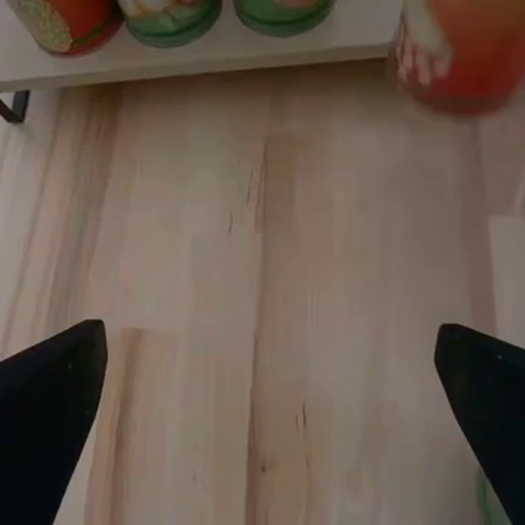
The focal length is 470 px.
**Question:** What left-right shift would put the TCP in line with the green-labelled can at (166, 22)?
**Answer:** 57 millimeters to the left

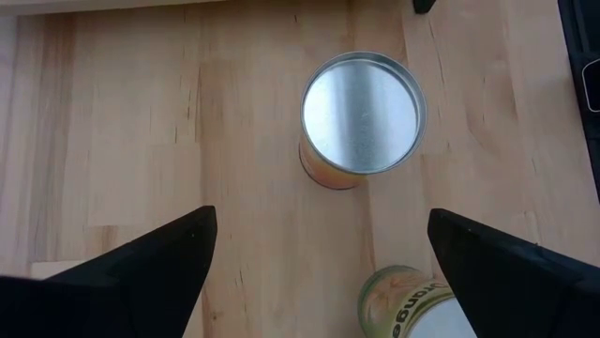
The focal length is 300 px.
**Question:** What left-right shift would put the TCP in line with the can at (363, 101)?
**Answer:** 23 millimeters to the right

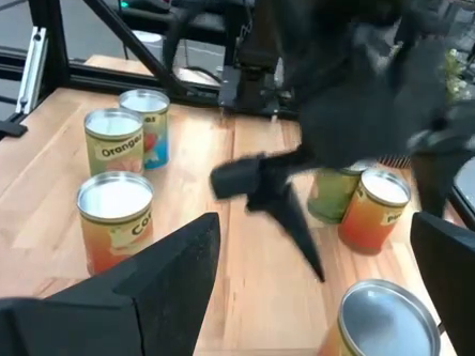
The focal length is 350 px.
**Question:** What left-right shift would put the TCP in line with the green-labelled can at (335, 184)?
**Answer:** 52 millimeters to the right

